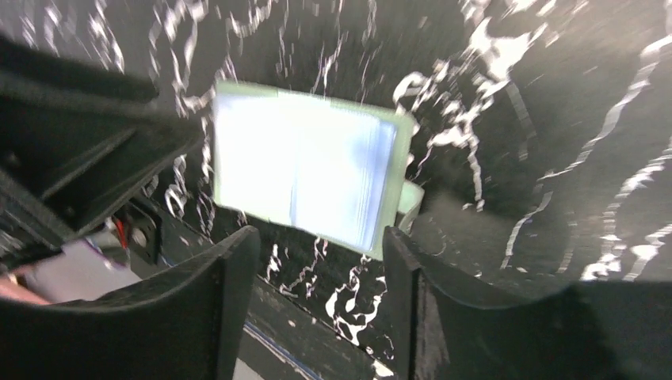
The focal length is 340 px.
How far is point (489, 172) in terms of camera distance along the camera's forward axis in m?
0.198

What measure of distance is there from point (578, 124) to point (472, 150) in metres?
0.052

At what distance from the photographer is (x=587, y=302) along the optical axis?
1.42 inches

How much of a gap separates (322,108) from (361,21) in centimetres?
5.8

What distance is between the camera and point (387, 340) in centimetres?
26.9

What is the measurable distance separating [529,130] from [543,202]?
1.60 inches

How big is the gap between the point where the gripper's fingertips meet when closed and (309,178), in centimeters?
10.2

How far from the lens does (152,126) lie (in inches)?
6.60

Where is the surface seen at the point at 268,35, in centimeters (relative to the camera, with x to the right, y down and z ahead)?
(-4.9, -11.3, 24.4)

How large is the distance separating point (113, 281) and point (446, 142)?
1.634ft

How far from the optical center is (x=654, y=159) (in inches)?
6.31

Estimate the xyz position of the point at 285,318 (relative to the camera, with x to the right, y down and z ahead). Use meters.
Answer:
(-0.048, 0.118, 0.322)

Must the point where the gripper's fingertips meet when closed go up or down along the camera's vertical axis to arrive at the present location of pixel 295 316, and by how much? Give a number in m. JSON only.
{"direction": "down", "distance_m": 0.095}

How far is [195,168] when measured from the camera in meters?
0.325

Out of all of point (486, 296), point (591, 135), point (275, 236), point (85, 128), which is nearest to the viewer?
point (486, 296)

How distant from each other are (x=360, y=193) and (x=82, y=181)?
152mm

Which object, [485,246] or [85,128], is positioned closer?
[85,128]

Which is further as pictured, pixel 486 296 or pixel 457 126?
pixel 457 126

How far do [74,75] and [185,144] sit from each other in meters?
0.096

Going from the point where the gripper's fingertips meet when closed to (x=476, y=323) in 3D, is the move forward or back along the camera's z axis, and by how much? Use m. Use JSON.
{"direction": "back", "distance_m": 0.094}

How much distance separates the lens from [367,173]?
225 millimetres

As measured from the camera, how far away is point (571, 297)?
1.53 inches

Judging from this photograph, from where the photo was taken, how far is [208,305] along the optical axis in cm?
9.2

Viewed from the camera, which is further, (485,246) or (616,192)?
(485,246)

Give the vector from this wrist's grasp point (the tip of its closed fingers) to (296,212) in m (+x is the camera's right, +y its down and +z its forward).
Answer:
(-0.022, -0.003, 0.111)

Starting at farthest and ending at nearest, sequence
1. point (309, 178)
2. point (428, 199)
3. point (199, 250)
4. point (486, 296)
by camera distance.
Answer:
point (199, 250)
point (309, 178)
point (428, 199)
point (486, 296)

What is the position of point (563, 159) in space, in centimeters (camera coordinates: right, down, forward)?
(11.9, -1.8, 17.8)
